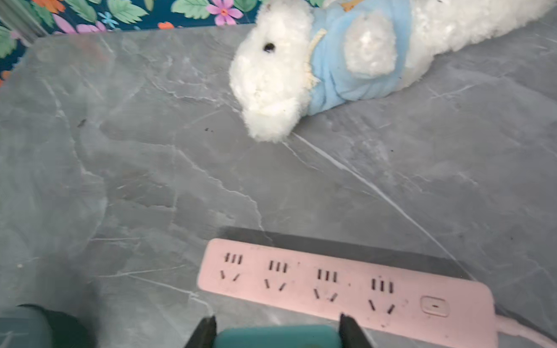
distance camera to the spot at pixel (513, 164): 265 mm
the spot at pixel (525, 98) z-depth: 292 mm
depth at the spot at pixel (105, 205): 343 mm
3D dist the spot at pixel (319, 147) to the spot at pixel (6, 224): 420 mm
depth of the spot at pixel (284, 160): 318 mm
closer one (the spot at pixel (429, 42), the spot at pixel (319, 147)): the spot at pixel (429, 42)
